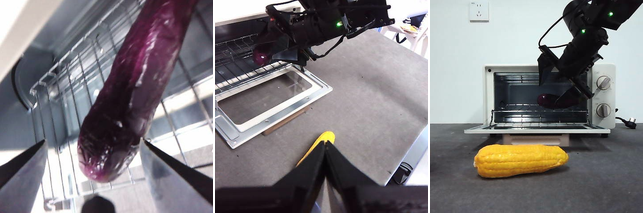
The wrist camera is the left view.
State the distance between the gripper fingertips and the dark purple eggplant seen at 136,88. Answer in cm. roughly 4.6cm
